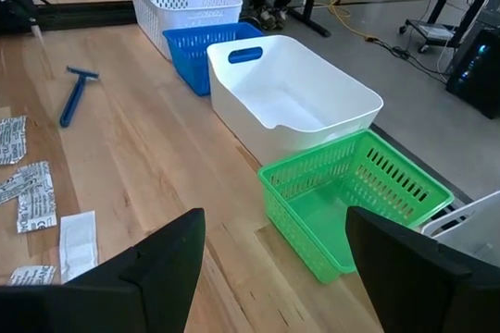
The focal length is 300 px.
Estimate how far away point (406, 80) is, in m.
2.52
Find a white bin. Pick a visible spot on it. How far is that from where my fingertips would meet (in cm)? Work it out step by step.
Where the fingertips would meet: pixel (281, 217), depth ~ 10.9 cm
White bin: pixel (290, 103), depth ~ 45.2 cm
Forward = object depth - fingertip depth = 45.2 - 10.9 = 34.3 cm
Right of the fingertips ~ 4.7 cm
Down from the fingertips ~ -11.4 cm
Distance = sqrt(forward**2 + right**2 + down**2) = sqrt(34.3**2 + 4.7**2 + (-11.4)**2) = 36.4 cm
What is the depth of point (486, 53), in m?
2.20
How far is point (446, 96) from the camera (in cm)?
242.8
